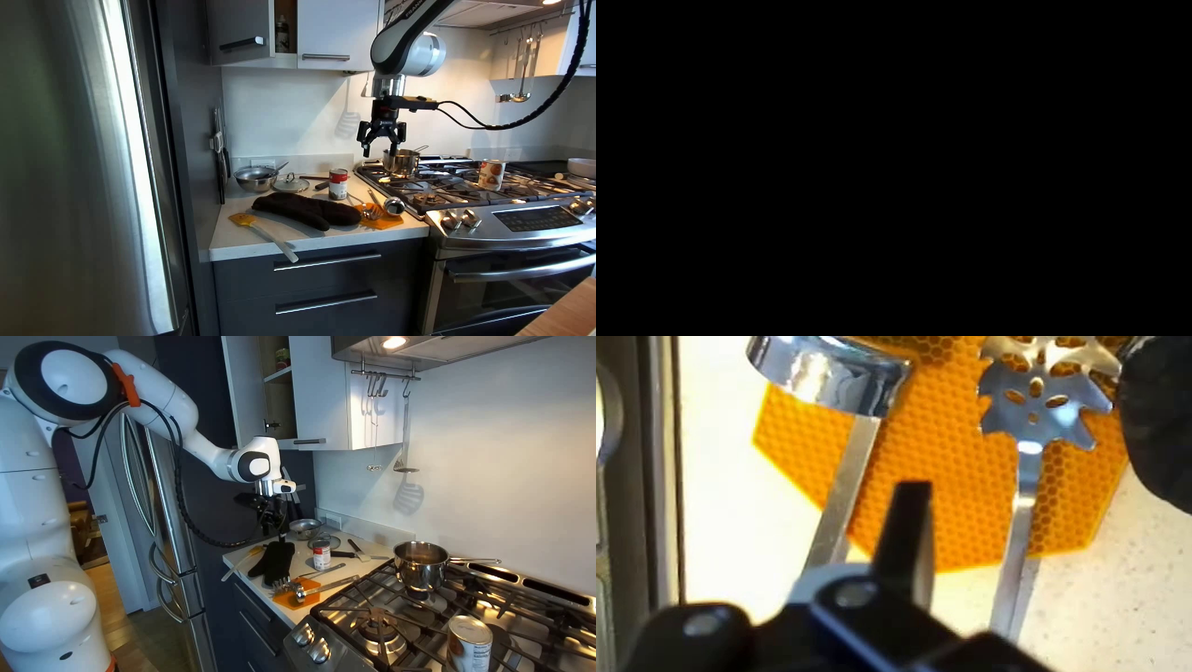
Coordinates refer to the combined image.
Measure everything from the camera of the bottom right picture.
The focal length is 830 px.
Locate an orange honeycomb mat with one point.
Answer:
(944,484)

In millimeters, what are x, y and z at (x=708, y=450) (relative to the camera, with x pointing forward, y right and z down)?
(400, -85, -26)

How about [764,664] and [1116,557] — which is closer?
[764,664]

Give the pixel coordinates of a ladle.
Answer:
(829, 361)

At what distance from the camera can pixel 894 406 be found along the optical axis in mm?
332

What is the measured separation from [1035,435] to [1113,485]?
0.058m

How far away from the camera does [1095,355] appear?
1.142ft

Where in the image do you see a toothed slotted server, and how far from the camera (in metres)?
(1049, 351), 0.351 metres

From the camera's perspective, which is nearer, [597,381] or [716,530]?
[597,381]

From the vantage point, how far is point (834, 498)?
0.395m

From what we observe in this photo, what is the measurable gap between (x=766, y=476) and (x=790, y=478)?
1.4cm

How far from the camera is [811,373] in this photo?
1.019ft

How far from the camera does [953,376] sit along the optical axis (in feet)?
1.233

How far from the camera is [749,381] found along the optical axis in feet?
1.264

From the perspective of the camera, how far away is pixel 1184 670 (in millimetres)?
444

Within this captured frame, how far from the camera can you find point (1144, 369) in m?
0.337

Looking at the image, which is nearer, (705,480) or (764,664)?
(764,664)

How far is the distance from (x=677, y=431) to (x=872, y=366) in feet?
0.406

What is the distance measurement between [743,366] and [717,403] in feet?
0.073

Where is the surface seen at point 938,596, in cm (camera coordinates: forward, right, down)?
(42.8, 2.3, 4.7)
